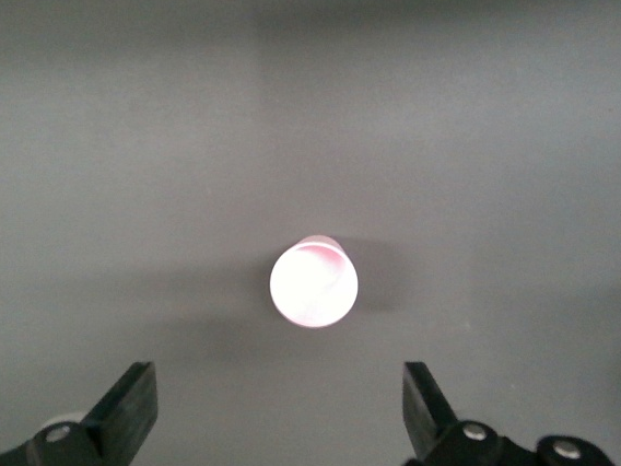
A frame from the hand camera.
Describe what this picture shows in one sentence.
A small, round, pale pink and white object, possibly a cup, sits on a plain grey surface, with two black gripper fingers at the bottom edge of the view.
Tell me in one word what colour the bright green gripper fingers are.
Black
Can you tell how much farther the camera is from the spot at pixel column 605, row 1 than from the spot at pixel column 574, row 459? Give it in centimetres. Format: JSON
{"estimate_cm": 29.9}
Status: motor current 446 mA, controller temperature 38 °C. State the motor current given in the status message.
446 mA
